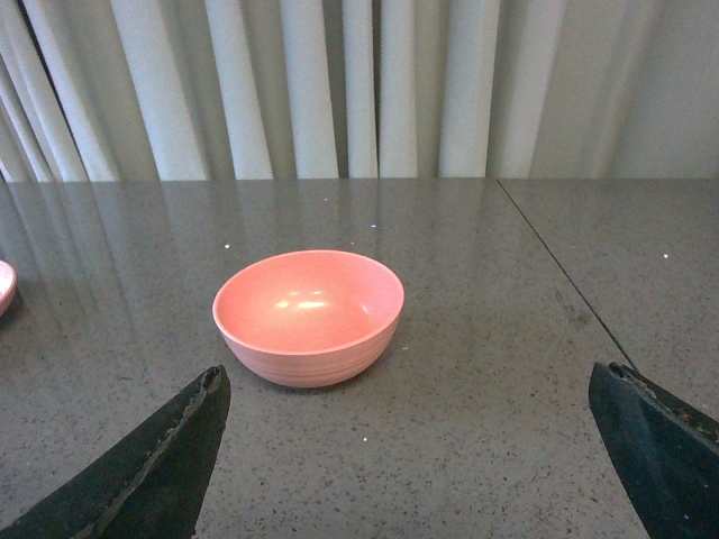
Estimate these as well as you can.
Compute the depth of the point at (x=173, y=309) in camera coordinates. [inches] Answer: About 15.5 inches.
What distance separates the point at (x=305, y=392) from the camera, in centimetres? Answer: About 30.3 centimetres.
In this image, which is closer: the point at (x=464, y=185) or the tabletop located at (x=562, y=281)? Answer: The tabletop located at (x=562, y=281).
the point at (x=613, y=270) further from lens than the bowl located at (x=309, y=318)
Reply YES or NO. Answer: YES.
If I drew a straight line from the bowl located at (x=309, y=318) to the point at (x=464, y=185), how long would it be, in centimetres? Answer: About 39.0 centimetres.
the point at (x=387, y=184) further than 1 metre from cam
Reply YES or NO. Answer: NO.
